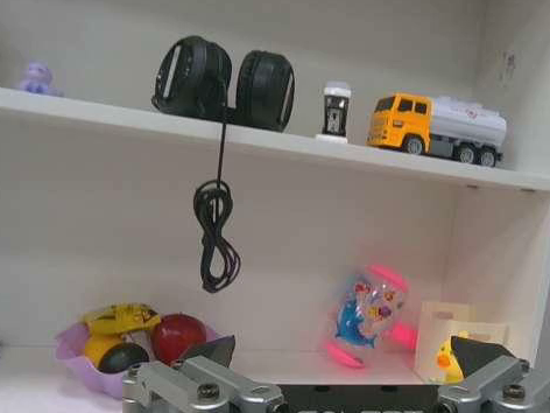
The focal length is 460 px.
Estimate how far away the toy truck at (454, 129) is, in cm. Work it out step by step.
Physical size: about 19.7 cm
Edges: (373, 116), (503, 137)
Size in the image = sqrt((503 - 373)^2 + (137 - 116)^2) = 132 px
Depth = focal length * physical size / size in the image = 460 * 19.7 / 132 = 68.7 cm
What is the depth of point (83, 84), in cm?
65.6
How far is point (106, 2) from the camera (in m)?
0.648
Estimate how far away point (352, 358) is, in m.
0.743
